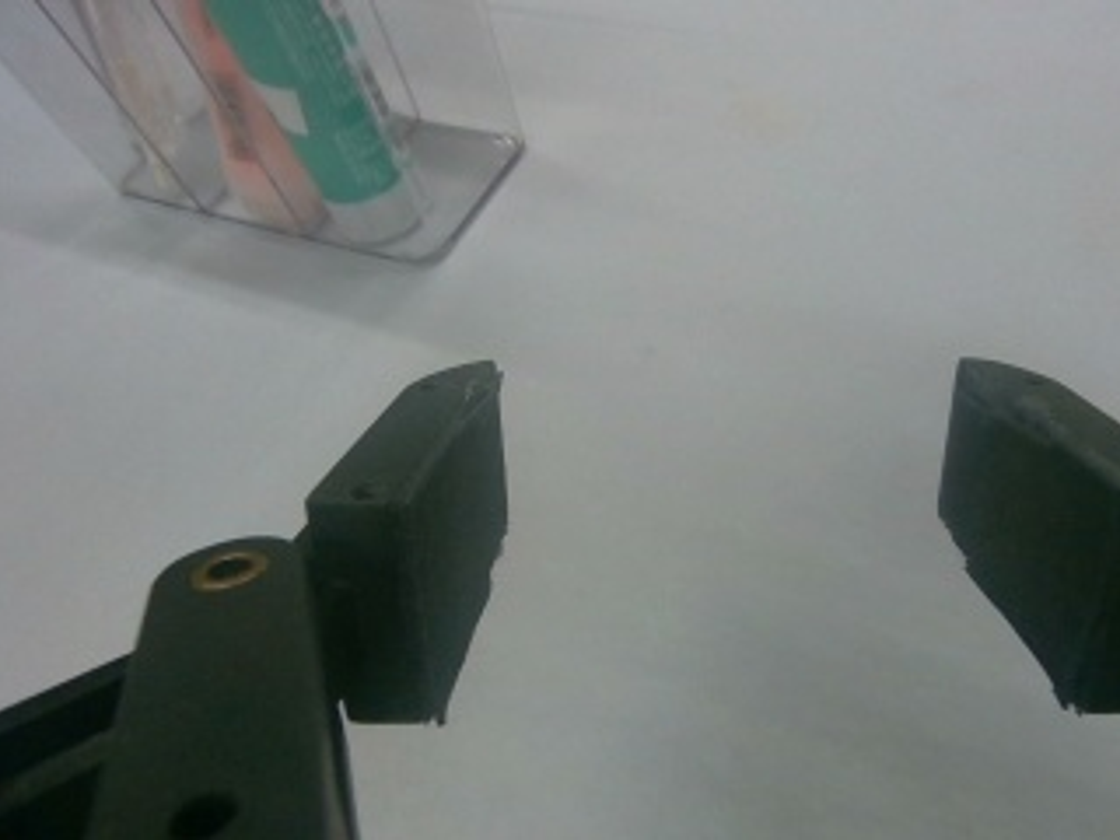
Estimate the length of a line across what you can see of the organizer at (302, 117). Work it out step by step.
Real span ~ 13.2 cm
Opposite edges: (64, 131), (519, 131)
Span in the image = 519 - 64 = 455 px
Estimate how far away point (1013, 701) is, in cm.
13.4
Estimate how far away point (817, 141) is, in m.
0.226
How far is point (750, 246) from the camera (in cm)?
20.4
